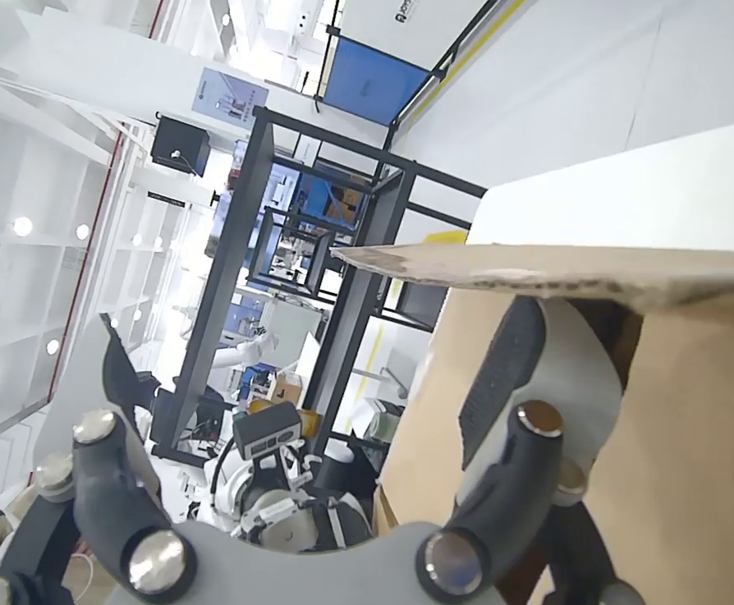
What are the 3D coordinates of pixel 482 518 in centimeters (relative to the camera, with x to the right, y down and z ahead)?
(1.8, 3.4, 6.6)

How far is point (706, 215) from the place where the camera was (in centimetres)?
32.6

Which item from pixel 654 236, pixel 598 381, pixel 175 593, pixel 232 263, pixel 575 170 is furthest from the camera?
pixel 232 263

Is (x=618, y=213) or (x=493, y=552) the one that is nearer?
(x=493, y=552)

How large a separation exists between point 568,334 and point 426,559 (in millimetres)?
51

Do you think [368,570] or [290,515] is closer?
[368,570]

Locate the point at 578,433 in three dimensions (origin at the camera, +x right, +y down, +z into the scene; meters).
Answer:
(0.040, 0.025, 0.079)

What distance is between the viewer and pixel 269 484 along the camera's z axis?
0.418m

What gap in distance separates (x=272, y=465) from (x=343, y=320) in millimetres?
662

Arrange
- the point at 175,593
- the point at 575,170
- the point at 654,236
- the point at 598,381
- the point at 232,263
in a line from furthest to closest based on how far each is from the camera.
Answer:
the point at 232,263 > the point at 575,170 > the point at 654,236 > the point at 598,381 > the point at 175,593

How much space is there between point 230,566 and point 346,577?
17 millimetres

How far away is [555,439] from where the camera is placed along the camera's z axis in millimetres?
74

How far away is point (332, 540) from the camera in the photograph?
1.212 feet

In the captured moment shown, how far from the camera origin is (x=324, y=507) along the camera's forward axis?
15.20 inches

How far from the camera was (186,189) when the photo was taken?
472.9 cm

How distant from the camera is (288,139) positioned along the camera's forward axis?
3.154 metres

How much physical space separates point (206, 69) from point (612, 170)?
145.00 inches

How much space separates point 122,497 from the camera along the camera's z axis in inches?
2.49

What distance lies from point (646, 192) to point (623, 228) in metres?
0.040

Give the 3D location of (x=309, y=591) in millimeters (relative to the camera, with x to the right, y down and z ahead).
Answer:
(-8, 41, 58)

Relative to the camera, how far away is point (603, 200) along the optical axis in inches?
17.55

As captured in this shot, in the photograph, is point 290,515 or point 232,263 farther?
point 232,263
